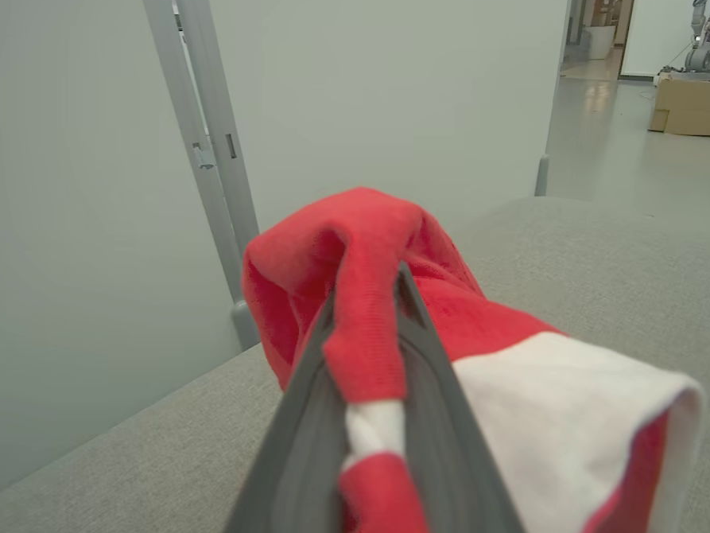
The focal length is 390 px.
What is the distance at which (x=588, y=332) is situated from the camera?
1.115 ft

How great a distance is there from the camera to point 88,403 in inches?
21.21

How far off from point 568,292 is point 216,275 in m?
0.480

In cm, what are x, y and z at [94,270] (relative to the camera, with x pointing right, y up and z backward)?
(-32.7, -0.4, -48.5)

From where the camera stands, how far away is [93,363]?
1.721ft

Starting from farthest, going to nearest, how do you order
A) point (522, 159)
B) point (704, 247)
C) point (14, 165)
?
point (522, 159)
point (704, 247)
point (14, 165)

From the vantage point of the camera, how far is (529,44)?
90.8cm

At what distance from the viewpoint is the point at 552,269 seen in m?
0.435

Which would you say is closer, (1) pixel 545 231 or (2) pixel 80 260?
(2) pixel 80 260

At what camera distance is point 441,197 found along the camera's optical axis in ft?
2.957

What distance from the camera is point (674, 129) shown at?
6.684 feet

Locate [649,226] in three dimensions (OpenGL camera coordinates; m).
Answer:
(0.401, 0.055, -0.508)

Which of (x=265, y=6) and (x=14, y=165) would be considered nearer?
(x=14, y=165)

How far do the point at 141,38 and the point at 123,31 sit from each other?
0.019m

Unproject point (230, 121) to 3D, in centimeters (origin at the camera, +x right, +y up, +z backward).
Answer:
(-17.5, 20.5, -53.6)

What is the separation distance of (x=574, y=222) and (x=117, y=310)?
2.095ft

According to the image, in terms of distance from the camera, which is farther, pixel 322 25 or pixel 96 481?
pixel 322 25

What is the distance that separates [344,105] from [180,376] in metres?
0.520

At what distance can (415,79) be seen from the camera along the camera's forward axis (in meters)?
0.729

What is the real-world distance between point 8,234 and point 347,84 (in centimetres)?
50.9

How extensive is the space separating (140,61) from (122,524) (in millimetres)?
458

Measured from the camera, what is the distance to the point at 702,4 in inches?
100.20

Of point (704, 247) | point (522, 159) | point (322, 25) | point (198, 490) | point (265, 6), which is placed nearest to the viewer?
point (198, 490)
